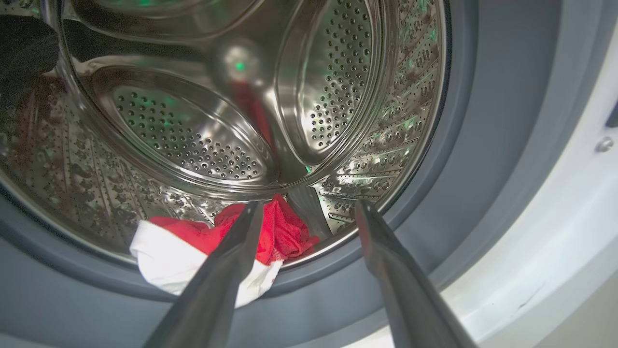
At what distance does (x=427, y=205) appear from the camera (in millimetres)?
210

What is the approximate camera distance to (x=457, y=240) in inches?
6.82
